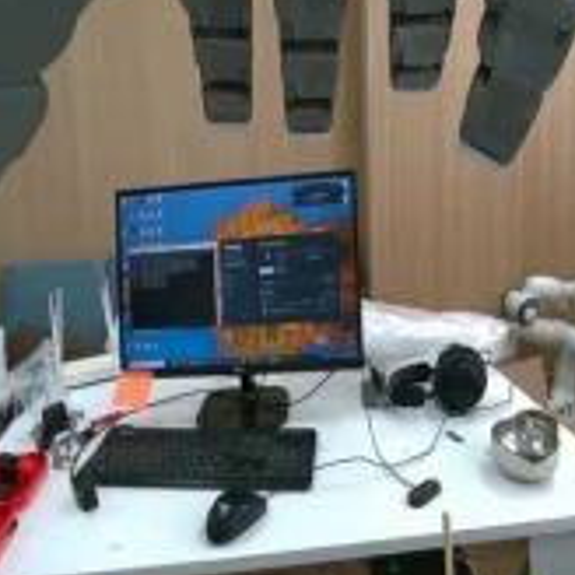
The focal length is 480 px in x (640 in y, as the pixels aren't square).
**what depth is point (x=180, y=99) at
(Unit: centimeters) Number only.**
262.3

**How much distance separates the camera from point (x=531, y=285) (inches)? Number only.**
97.8

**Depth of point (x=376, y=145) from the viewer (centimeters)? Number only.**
245.5

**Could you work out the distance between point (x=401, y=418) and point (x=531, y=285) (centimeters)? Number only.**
178.7

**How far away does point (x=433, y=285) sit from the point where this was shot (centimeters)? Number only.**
258.5

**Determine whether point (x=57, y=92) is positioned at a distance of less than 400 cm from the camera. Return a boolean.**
true

